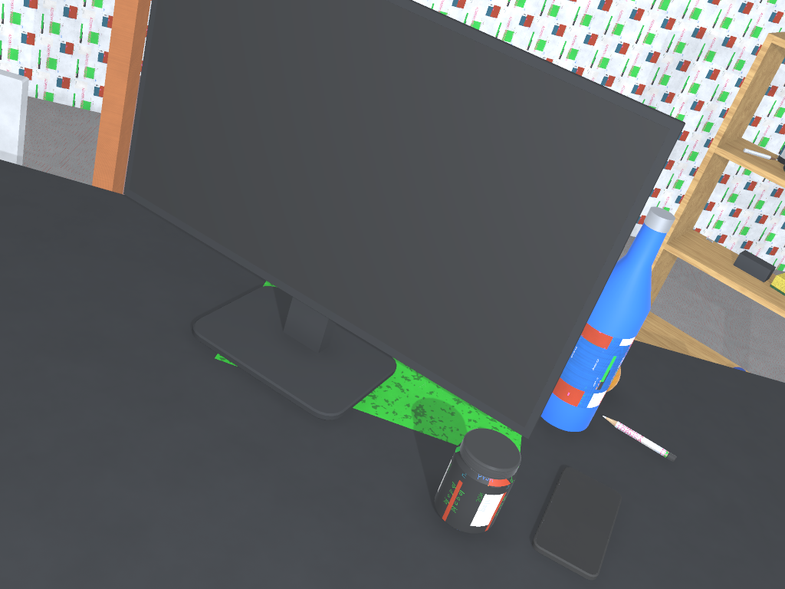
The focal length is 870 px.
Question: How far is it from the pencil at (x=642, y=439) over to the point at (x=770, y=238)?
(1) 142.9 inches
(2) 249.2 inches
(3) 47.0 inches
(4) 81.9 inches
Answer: 1

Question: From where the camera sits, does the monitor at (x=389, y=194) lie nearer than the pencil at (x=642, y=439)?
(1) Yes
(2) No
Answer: 1

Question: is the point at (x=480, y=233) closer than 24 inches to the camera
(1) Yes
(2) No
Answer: 2

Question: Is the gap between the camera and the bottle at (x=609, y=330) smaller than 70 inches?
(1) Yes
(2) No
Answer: 1

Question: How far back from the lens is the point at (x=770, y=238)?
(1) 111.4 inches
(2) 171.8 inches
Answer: 2

